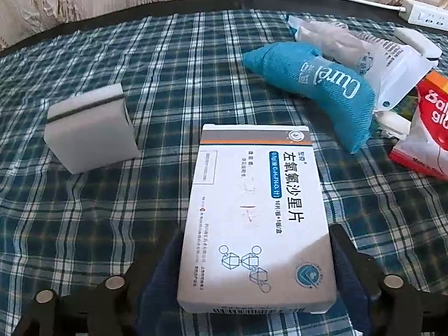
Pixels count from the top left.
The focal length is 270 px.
gripper opening for the white medicine box = 6 cm.
the white sponge z distance from camera = 13 cm.
the white medicine box depth value = 11 cm.
